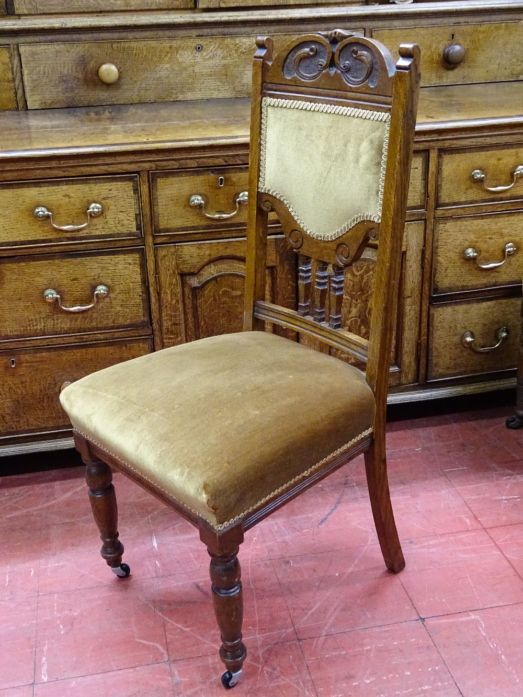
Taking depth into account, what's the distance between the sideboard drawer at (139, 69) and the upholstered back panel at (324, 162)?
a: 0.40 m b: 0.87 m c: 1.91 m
b: 0.87 m
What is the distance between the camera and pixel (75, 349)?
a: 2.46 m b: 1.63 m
a: 2.46 m
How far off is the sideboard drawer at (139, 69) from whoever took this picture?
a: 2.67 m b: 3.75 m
a: 2.67 m
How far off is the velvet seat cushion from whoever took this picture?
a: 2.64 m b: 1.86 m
b: 1.86 m
